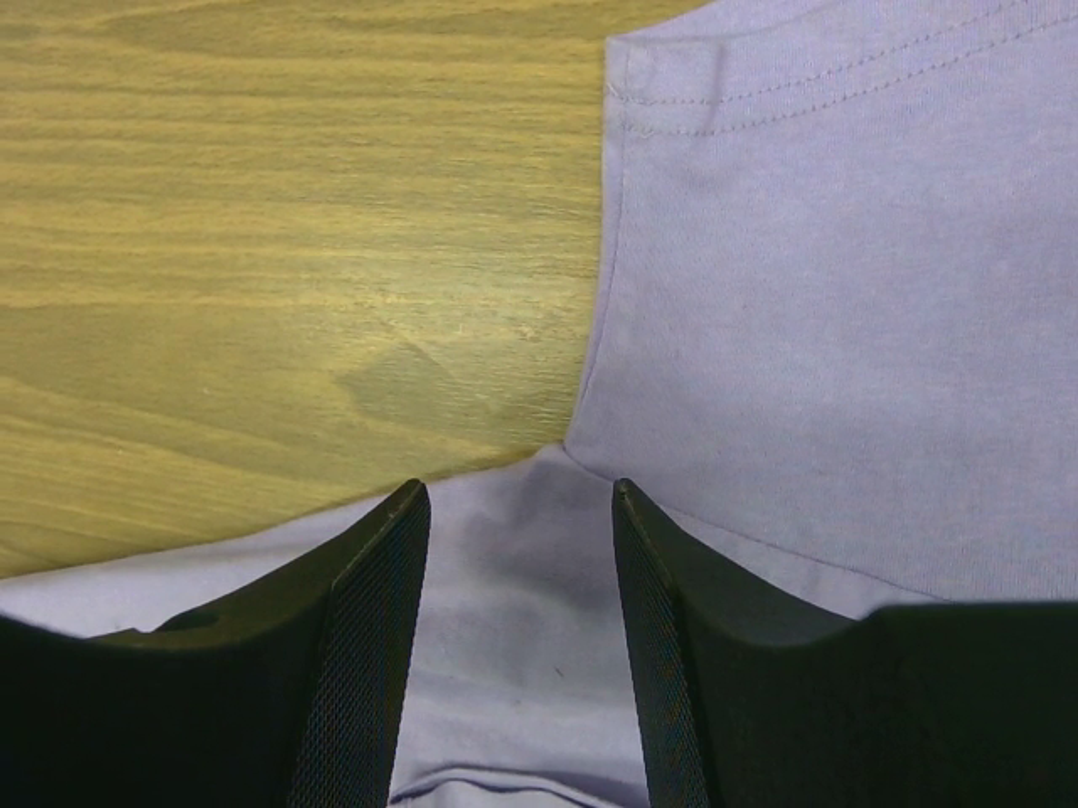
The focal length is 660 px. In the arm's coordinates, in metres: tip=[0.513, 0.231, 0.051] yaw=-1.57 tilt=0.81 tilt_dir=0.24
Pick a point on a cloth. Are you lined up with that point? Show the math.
Cloth: at (832, 366)
Spot straight below the gripper: (548, 470)
Error right in the image ≈ 0.071 m
Error up in the image ≈ 0.027 m
Image right, in the arm's axes = (cos(yaw), sin(yaw)) = (cos(-1.57), sin(-1.57)) = (0.001, -1.000)
Image up, in the arm's axes = (-sin(yaw), cos(yaw)) = (1.000, 0.001)
Move = error right × image right + error up × image up = 0.071 × (0.001, -1.000) + 0.027 × (1.000, 0.001) = (0.027, -0.071) m
Target = tip + move = (0.513, 0.231) + (0.027, -0.071) = (0.540, 0.160) m
Length of the move = √(0.027² + (-0.071)²) = 0.076 m
Lined up (within 0.02 m)? 0.076 ≥ 0.02, so no
